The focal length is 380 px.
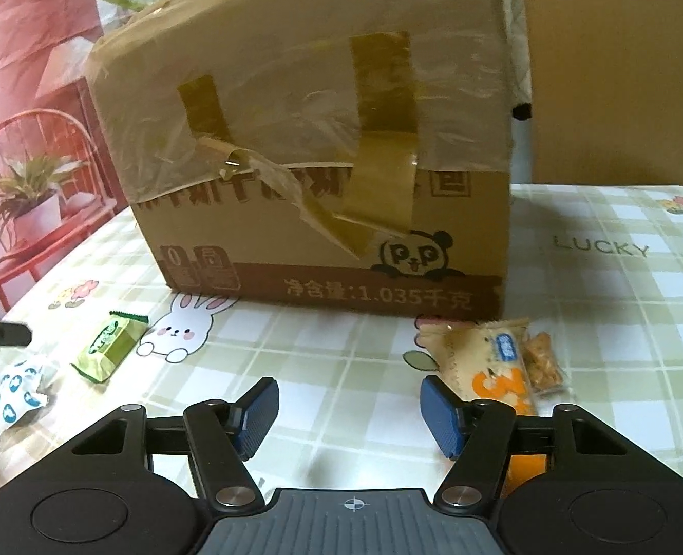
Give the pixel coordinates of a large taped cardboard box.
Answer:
(316,167)

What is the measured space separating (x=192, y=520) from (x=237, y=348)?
216mm

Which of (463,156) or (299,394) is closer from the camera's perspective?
(463,156)

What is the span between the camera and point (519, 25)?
1.755 ft

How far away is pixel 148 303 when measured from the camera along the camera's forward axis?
331 mm

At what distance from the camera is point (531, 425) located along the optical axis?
8.1 centimetres

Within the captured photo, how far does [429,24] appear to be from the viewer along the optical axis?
14.0 cm

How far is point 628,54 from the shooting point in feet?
1.072

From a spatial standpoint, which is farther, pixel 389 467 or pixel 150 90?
pixel 150 90

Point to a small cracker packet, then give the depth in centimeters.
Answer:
(542, 362), 17.5 centimeters

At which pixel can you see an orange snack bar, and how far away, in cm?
(490, 364), 16.6 cm

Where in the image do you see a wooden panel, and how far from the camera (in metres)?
(624, 59), 0.337 metres

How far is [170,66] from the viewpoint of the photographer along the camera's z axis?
191mm

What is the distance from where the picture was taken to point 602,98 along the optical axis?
395mm

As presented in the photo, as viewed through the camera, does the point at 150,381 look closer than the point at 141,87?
No

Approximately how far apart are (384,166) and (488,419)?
12.1cm

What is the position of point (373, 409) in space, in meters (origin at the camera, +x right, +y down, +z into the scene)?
(0.017, 0.070, 0.196)

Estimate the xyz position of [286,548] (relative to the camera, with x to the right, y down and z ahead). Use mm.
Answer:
(-8, 38, 44)

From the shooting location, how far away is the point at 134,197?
274 millimetres

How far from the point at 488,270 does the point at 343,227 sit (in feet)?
0.317

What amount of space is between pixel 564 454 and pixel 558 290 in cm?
20.9
